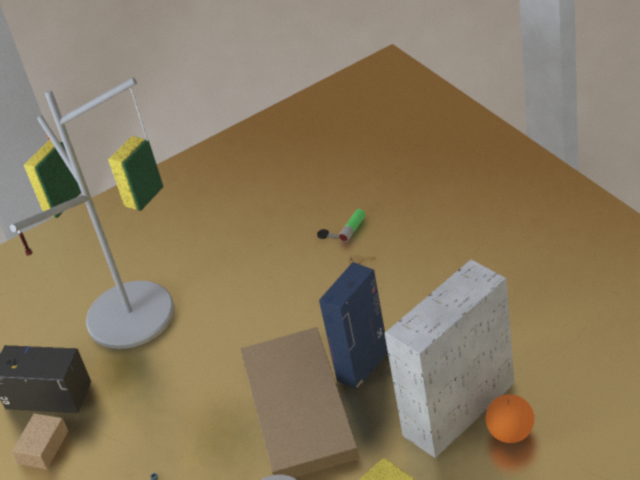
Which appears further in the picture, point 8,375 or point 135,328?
point 135,328

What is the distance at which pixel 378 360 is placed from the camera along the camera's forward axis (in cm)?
187.6

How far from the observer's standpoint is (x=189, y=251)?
2.132m

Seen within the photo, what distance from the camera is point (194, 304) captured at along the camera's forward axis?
203.5 cm

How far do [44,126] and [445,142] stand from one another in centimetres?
72.0

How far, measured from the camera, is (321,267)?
2053mm

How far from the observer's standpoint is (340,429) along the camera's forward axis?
1.765 meters

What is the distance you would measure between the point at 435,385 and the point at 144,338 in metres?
0.538

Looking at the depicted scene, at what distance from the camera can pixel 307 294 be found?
2012mm

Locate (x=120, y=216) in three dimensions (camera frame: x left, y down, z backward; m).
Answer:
(0.353, -0.042, -2.230)

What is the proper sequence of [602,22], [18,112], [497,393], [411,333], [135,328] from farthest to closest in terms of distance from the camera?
[602,22] > [18,112] > [135,328] > [497,393] > [411,333]

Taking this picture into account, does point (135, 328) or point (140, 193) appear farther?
point (135, 328)

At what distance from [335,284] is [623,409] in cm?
43.5

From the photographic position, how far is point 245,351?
6.246 feet

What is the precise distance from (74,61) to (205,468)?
90.07 inches

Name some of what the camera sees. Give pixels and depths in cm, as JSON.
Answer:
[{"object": "box", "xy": [354, 325], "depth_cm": 178.2}]

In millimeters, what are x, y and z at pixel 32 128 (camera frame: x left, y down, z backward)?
(683, -265, -2995)

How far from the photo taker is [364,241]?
82.00 inches
